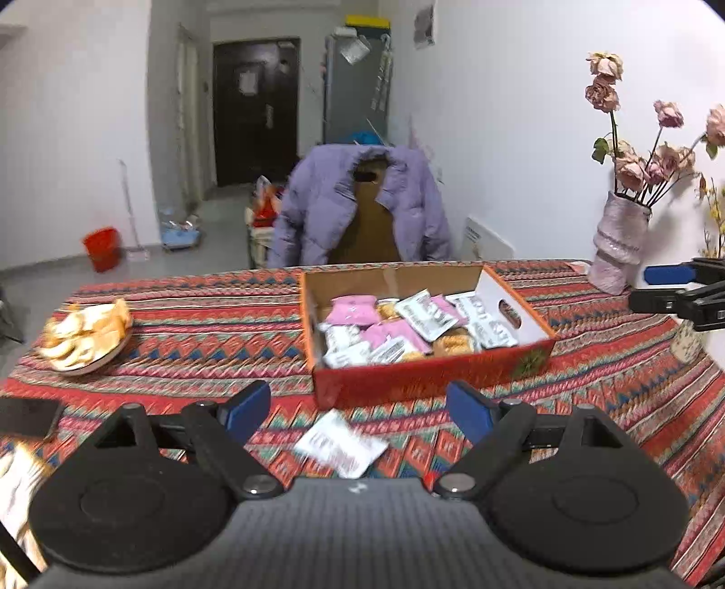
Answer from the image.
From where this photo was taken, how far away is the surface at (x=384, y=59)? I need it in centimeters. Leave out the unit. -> 238.2
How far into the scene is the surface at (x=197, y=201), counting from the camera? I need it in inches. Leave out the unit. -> 142.6
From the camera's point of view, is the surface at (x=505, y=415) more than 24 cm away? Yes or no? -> no
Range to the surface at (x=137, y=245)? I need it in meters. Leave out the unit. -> 2.378
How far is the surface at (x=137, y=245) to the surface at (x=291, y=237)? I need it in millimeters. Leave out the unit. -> 1922
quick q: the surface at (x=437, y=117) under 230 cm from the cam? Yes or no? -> yes
